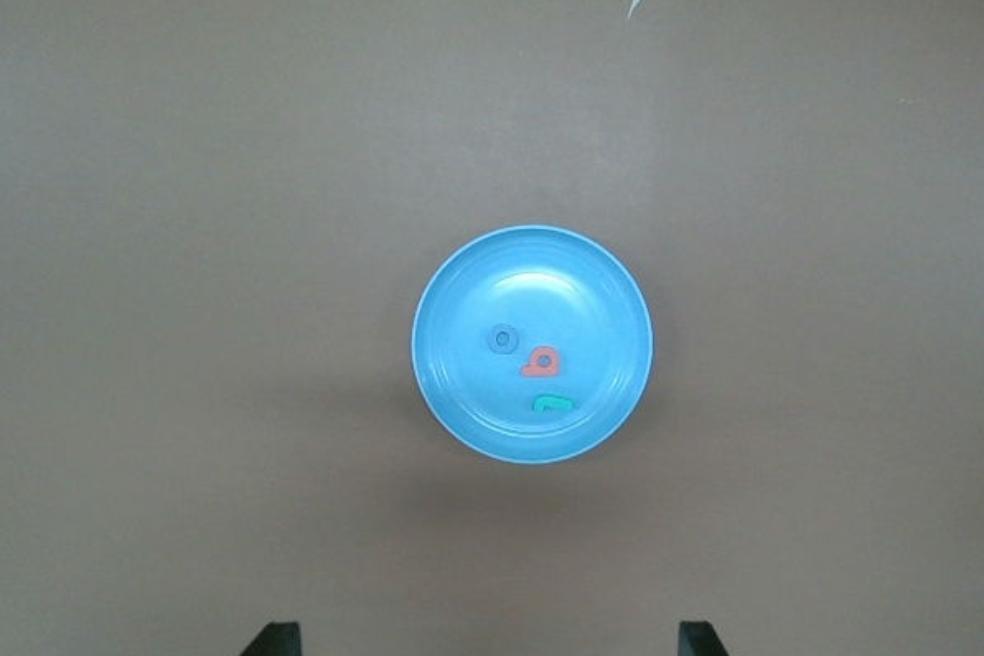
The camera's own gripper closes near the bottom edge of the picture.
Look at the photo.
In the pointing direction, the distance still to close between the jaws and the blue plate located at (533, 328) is 39 cm.
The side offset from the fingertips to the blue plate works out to 1 cm to the right.
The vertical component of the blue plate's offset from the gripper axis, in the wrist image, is 8 cm up.
